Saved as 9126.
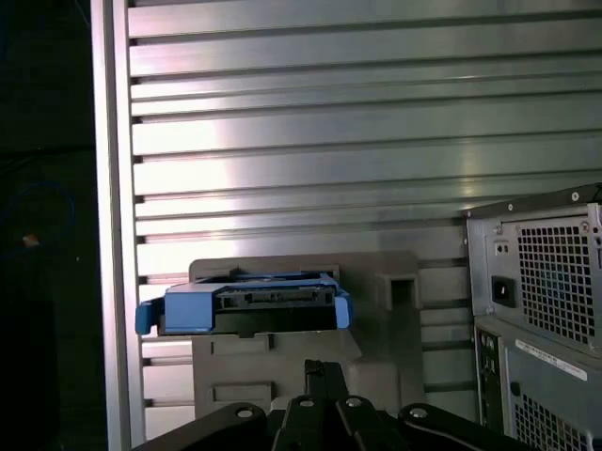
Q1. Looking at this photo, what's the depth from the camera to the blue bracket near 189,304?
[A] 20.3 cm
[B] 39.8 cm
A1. A

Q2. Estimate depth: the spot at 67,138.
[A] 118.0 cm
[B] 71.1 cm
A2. A

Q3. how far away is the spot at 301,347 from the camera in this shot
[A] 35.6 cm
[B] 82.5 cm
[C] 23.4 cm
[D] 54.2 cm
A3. A

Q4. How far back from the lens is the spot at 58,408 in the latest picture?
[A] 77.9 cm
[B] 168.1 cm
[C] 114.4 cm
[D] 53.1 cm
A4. C

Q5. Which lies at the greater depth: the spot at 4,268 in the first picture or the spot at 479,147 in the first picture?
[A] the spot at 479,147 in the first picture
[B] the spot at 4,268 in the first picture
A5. B

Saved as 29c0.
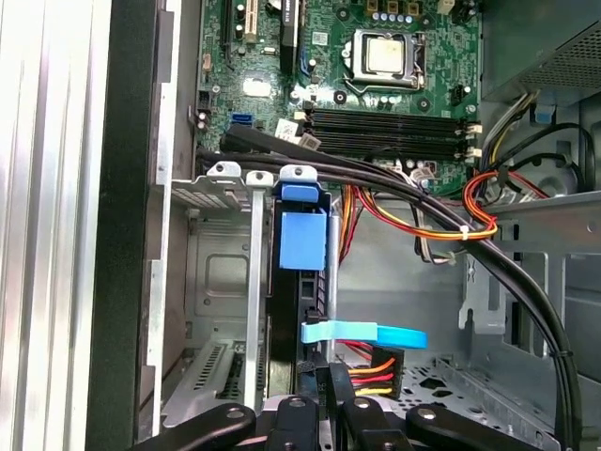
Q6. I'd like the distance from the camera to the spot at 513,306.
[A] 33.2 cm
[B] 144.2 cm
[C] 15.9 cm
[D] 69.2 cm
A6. A

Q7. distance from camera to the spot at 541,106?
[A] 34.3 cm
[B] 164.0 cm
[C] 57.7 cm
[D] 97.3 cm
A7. A

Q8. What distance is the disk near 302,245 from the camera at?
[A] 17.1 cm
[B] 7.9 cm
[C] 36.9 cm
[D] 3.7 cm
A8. A

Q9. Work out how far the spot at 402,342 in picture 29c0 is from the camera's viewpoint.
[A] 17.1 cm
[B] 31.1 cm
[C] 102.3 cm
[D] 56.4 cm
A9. A

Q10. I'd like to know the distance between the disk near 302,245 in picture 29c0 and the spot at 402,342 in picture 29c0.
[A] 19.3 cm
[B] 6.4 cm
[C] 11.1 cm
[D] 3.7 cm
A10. B

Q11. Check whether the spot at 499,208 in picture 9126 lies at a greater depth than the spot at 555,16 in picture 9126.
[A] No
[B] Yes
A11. A

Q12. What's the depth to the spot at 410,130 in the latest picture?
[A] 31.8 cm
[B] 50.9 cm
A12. A

